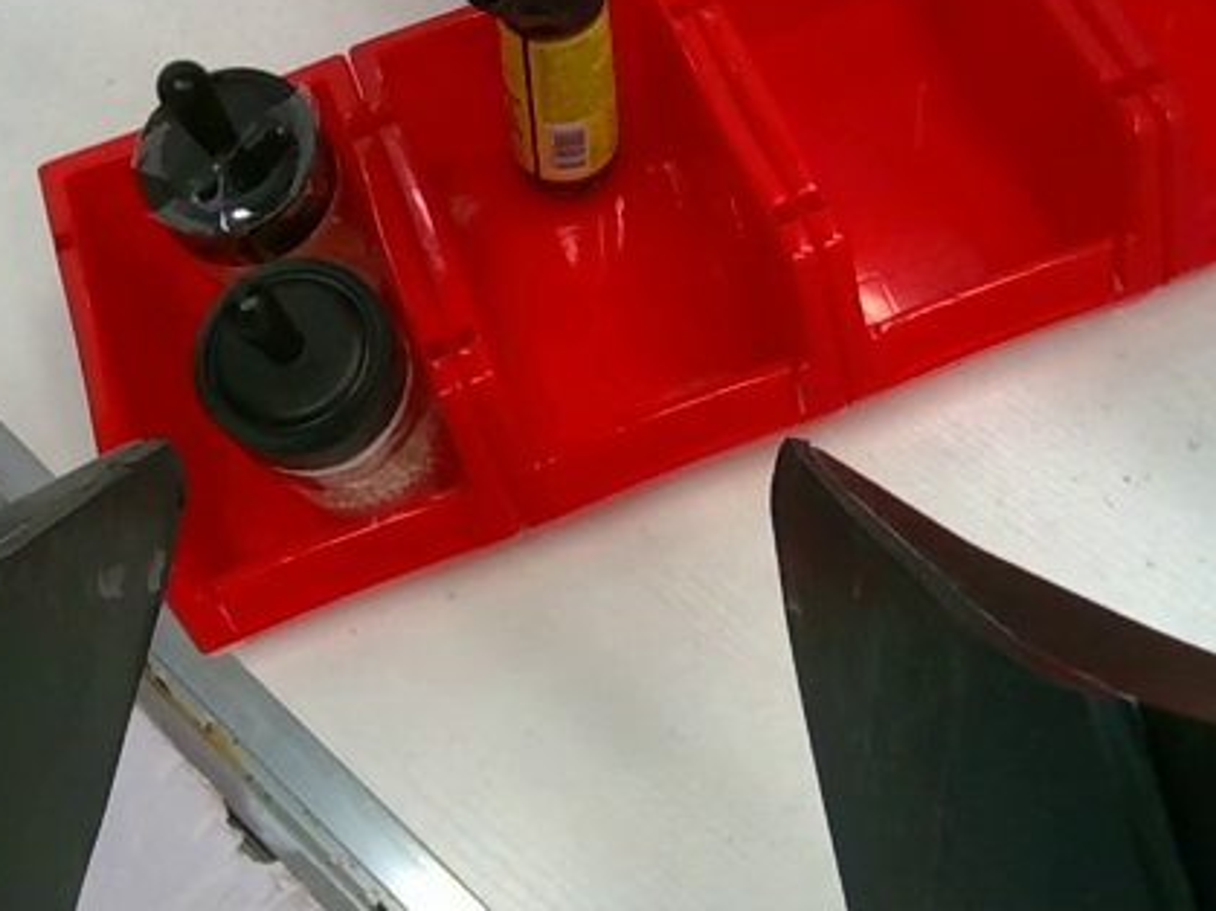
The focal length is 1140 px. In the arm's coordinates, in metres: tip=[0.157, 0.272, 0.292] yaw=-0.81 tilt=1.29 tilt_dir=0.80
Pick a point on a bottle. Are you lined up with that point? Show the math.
Bottle: at (309, 381)
Where the gripper would land if lowered straight down: (603, 696)
Gap right in the image: about -0.078 m
Gap up in the image: about 0.077 m
Image right, in the arm's axes = (cos(yaw), sin(yaw)) = (cos(-0.81), sin(-0.81)) = (0.689, -0.724)
Image up, in the arm's axes = (-sin(yaw), cos(yaw)) = (0.724, 0.689)
Move = gap right * image right + gap up * image up = -0.078 * (0.689, -0.724) + 0.077 * (0.724, 0.689) = (0.002, 0.110) m
Target = tip + move = (0.157, 0.272) + (0.002, 0.110) = (0.159, 0.382) m
Distance to move = sqrt(0.002^2 + 0.110^2) = 0.110 m
Lined up (within 0.02 m)? 0.110 >= 0.02, so no
